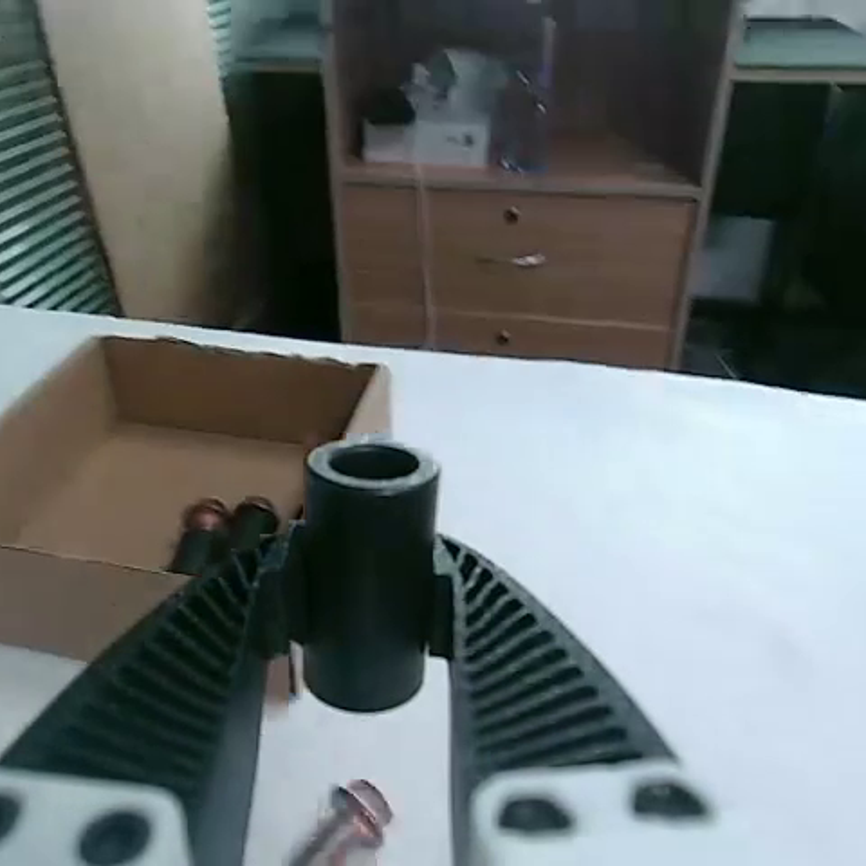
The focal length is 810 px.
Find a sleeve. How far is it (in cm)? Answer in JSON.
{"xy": [372, 616], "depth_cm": 12.7}
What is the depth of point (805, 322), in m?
2.070
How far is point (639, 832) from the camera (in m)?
0.072
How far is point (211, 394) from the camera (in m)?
0.406
